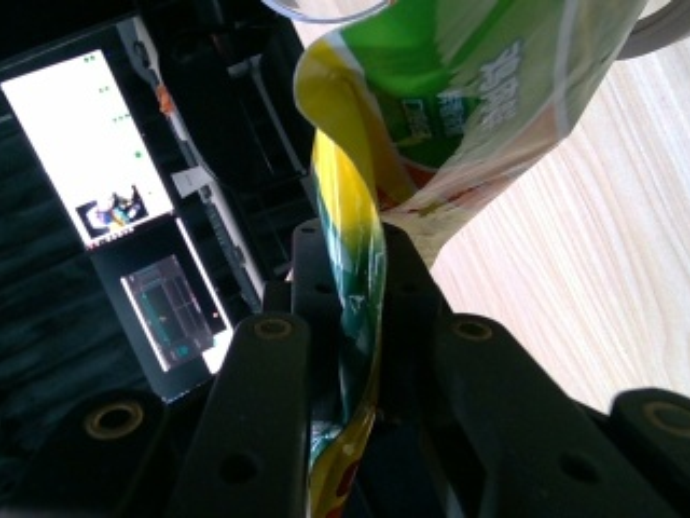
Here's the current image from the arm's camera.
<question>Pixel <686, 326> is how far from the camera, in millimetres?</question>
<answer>285 mm.</answer>
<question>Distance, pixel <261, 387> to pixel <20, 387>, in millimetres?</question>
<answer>2619 mm.</answer>
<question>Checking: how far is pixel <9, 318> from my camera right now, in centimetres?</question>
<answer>210.2 cm.</answer>
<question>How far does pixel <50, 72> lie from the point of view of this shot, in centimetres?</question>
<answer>159.1 cm.</answer>
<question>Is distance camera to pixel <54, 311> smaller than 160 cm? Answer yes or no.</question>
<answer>No.</answer>
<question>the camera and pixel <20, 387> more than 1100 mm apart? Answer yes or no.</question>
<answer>Yes.</answer>
